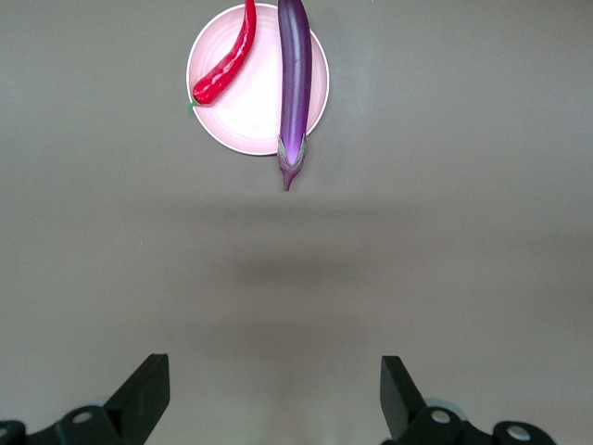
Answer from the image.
Distance the end effector must still advance to come level with the eggplant located at [295, 32], in cm? Return JSON.
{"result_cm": 30.8}

how much to move the arm left or right and up or down so it lines up with the eggplant located at [295, 32]
(Unit: cm) Return JSON. Positive means right and down.
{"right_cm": 0.4, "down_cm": -27.9}

Lateral shift needed to align the end effector with the pink plate located at [242, 120], in cm? Return JSON. Count right as positive.
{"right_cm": -7.3}

In the gripper frame, how far must I translate up or down so I'm aligned with the pink plate located at [242, 120], in cm? Return JSON. Count down as positive.
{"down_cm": -18.5}

